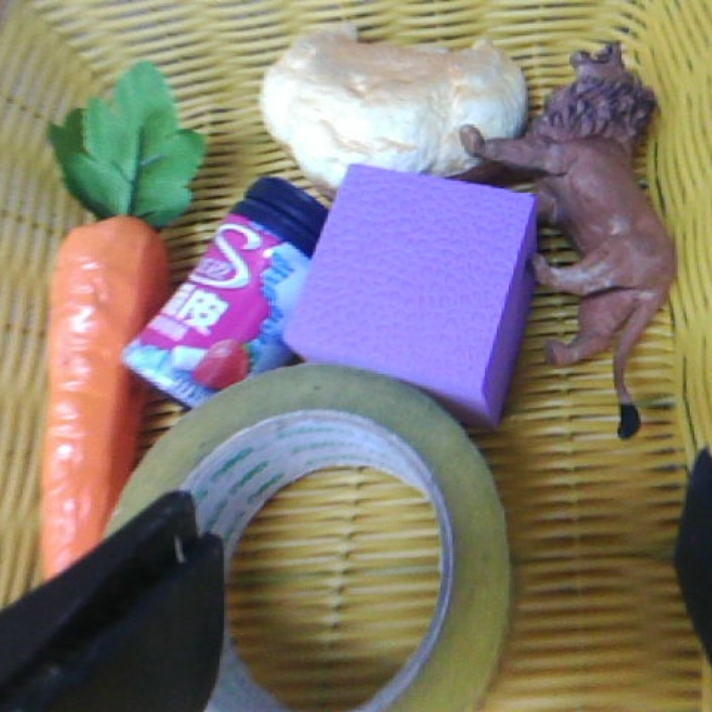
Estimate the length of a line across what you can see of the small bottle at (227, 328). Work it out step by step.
Actual span ≈ 7.8 cm
Endpoints: (174, 398), (322, 205)
Apparent span = √((322 − 174)² + (398 − 205)²) = 243 px
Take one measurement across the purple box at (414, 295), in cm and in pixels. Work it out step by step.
Actual span ≈ 6.1 cm
Endpoints: (392, 375), (448, 180)
Apparent span = √((448 − 392)² + (375 − 180)²) = 203 px
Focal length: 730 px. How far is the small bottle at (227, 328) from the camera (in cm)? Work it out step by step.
Depth = focal length × actual span ÷ apparent span = 730 × 7.8 ÷ 243 = 23.4 cm
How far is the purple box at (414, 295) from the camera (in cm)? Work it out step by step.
Depth = focal length × actual span ÷ apparent span = 730 × 6.1 ÷ 203 = 21.9 cm
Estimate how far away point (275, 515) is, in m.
0.25
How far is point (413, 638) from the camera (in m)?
0.23
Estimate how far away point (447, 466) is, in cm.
19.9
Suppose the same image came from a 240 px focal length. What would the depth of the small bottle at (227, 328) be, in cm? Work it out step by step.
Depth = focal length × actual span ÷ apparent span = 240 × 7.8 ÷ 243 = 7.7 cm
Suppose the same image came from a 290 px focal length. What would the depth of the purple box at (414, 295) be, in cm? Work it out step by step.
Depth = focal length × actual span ÷ apparent span = 290 × 6.1 ÷ 203 = 8.7 cm
